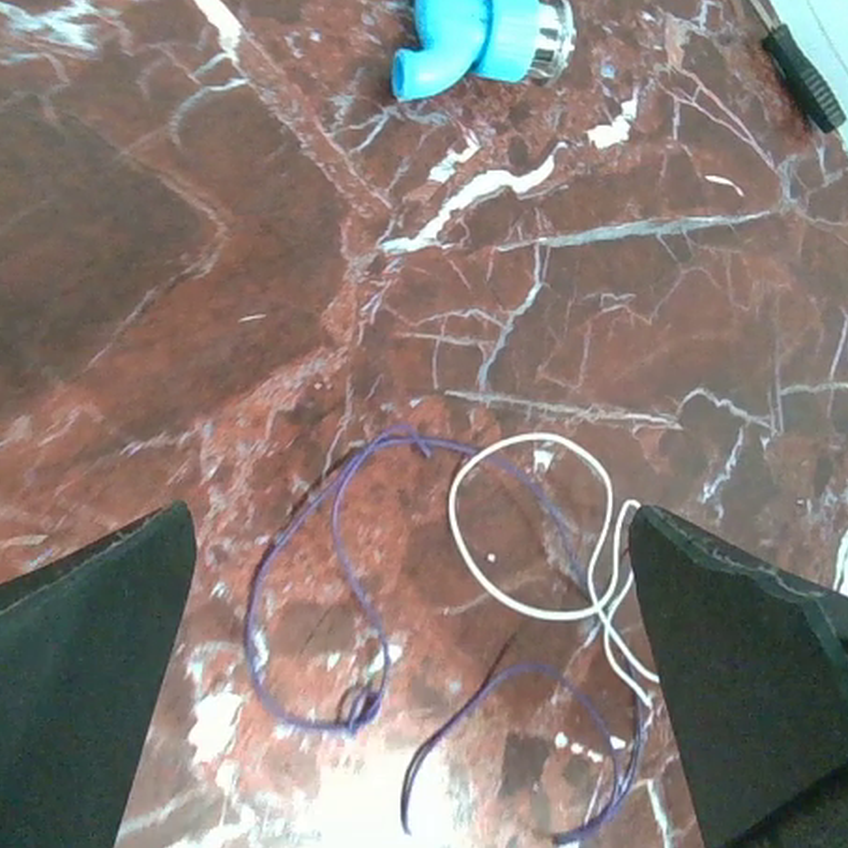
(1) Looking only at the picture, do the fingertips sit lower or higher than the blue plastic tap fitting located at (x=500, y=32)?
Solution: Lower.
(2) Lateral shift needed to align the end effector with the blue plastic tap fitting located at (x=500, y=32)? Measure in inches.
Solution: Right 1.7 inches.
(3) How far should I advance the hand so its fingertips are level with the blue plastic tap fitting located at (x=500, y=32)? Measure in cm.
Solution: 24.9 centimetres.
